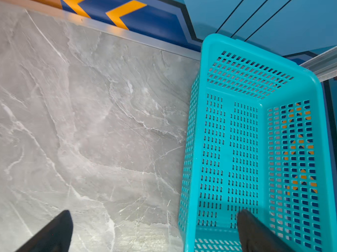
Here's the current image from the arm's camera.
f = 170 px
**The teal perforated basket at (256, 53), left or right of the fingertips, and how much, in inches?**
right by 7.0

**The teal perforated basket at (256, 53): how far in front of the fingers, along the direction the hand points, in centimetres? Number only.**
25.7

